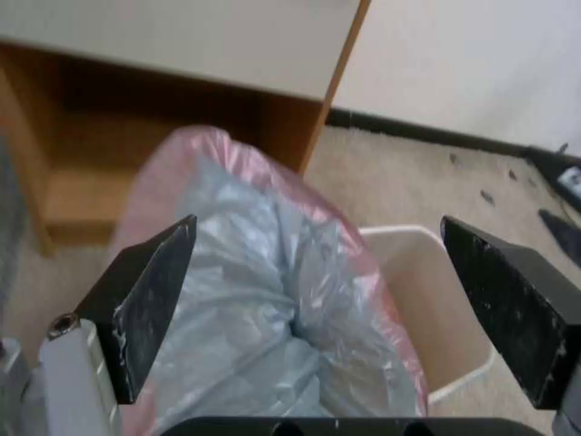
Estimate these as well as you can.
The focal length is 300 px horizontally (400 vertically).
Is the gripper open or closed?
The gripper is open.

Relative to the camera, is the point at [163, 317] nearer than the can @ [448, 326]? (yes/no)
Yes.

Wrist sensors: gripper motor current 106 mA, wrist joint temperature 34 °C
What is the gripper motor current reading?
The gripper motor current is 106 mA.

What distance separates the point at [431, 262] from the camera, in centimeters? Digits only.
37.9

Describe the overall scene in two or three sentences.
Crumpled grey and pink plastic is in the foreground, with a pale, open-topped bin beside it on a beige floor. Behind them is a piece of furniture with a wooden interior and a light front, next to a white wall with a dark baseboard. Some small dark bits are scattered on the floor, and black gripper fingers appear on both sides.

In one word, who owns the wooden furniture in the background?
Unknown

